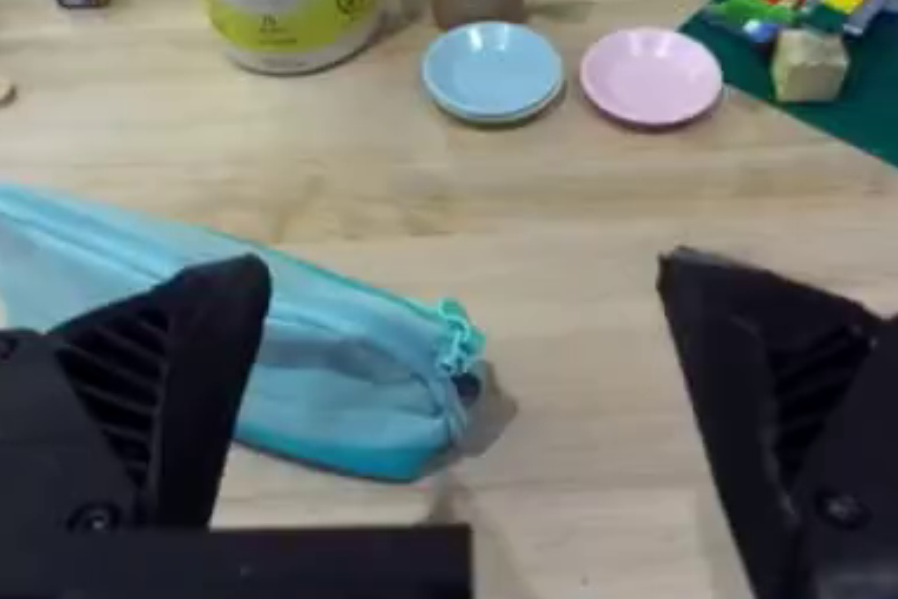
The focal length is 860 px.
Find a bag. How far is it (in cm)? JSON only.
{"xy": [366, 378], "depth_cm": 32.0}
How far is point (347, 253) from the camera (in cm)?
43.5
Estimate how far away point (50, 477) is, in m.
0.115
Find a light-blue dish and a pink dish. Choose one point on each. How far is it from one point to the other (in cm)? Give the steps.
Light-blue dish: at (491, 67), depth ≈ 50.2 cm
Pink dish: at (649, 71), depth ≈ 49.9 cm
Gap across the image ≈ 9.1 cm
Depth gap = 50.2 - 49.9 = 0.3 cm
Total distance = √(gap across the image² + depth gap²) = √(9.1² + 0.3²) = 9.1 cm
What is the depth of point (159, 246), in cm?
32.3
